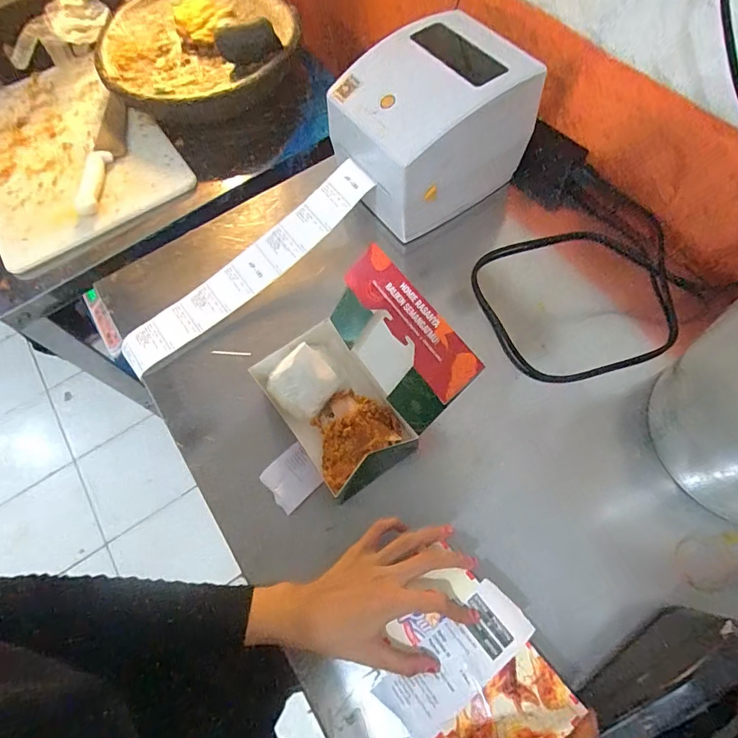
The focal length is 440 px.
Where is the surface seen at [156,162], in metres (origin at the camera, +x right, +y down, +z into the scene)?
(-0.339, -0.329, 0.695)

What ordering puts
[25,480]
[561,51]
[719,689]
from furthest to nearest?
[25,480] → [561,51] → [719,689]

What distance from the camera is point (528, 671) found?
358 mm

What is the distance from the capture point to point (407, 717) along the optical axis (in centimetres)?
35.5

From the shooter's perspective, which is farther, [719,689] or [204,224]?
[204,224]

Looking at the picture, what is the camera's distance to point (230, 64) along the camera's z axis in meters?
0.739

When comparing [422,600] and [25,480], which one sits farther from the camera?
[25,480]

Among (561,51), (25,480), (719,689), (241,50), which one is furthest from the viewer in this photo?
(25,480)

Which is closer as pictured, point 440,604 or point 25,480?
point 440,604

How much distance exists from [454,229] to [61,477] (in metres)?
1.437

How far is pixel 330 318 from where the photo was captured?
50.8 cm

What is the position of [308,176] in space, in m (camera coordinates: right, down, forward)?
(-0.094, -0.302, 0.683)

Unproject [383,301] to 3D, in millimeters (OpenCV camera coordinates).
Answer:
(14, -69, 445)

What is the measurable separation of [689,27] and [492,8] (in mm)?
266

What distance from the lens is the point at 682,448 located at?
46.0cm

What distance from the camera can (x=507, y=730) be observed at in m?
0.345

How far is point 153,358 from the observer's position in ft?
1.824

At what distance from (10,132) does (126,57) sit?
231mm

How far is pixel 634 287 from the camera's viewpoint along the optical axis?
698 millimetres

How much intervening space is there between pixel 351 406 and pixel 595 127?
1.657ft

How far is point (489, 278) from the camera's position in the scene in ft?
2.590

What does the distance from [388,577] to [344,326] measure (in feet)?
0.848

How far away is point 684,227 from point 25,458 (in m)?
1.842
